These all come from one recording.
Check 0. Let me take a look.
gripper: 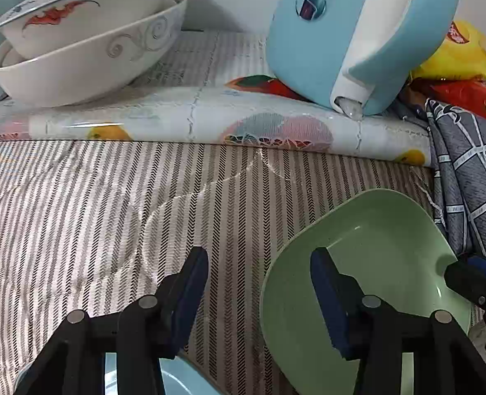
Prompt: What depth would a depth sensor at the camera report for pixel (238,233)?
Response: Roughly 0.157 meters.

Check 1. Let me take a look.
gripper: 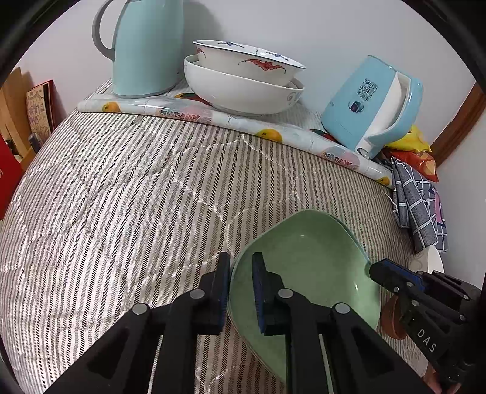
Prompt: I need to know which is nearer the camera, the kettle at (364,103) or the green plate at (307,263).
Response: The green plate is closer.

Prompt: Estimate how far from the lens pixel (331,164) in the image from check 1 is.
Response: It's roughly 0.274 meters from the lens.

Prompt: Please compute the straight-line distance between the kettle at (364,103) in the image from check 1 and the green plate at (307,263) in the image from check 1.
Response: 0.286 meters

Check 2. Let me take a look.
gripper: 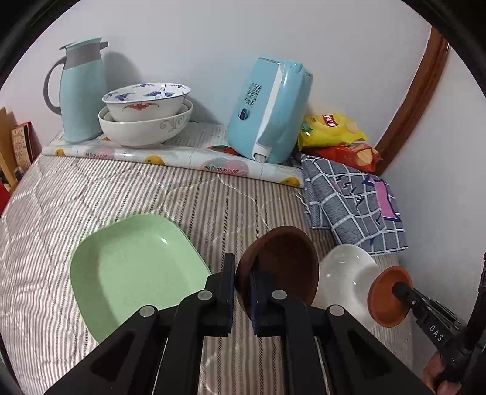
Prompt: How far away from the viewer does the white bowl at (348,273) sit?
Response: Around 0.226 meters.

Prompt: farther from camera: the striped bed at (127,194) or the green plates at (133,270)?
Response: The striped bed is further away.

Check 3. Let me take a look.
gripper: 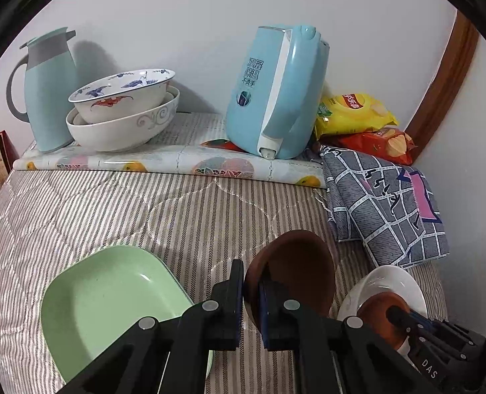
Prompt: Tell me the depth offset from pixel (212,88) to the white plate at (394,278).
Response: Something like -0.202 meters.

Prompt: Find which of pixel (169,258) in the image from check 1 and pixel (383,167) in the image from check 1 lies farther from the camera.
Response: Pixel (383,167) in the image from check 1 is the more distant one.

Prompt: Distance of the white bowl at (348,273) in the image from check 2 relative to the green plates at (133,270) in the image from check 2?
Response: Straight line: 0.283 meters.

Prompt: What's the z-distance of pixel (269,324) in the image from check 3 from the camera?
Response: Its depth is about 0.066 meters.

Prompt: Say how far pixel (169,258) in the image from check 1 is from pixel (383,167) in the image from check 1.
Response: Estimated: 0.384 meters.

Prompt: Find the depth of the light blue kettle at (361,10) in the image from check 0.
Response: The camera is 0.123 meters from the light blue kettle at (361,10) in the image from check 0.

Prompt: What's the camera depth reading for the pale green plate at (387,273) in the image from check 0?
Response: I'd estimate 0.150 meters.

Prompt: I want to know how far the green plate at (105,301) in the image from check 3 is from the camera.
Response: About 0.140 meters.

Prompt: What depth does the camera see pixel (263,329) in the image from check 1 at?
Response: Roughly 0.065 meters from the viewpoint.

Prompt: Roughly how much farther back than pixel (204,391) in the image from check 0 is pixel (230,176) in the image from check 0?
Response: Roughly 0.090 meters.

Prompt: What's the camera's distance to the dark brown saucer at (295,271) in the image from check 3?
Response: The camera is 0.127 meters from the dark brown saucer at (295,271) in the image from check 3.

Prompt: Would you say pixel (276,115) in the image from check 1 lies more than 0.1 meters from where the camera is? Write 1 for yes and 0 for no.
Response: 1

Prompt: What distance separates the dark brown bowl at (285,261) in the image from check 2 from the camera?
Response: I'd estimate 0.129 meters.

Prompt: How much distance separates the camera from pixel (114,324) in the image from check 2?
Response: Somewhere near 0.133 meters.

